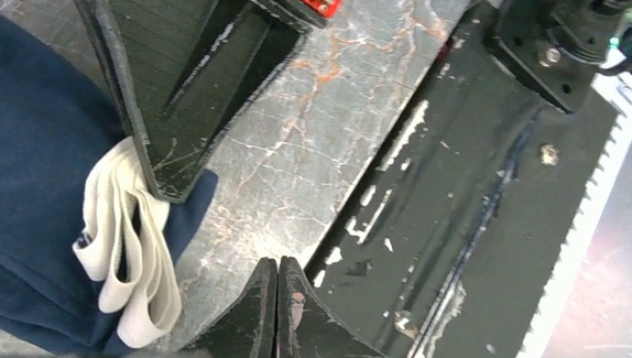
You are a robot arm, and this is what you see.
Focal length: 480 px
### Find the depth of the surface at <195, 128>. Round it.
Roughly 17 cm

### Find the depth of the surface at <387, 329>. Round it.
Roughly 22 cm

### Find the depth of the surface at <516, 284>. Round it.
Roughly 25 cm

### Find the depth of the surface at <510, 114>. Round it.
Roughly 27 cm

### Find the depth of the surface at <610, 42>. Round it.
Roughly 30 cm

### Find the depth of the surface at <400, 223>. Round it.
Roughly 23 cm

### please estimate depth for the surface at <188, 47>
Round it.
Roughly 15 cm

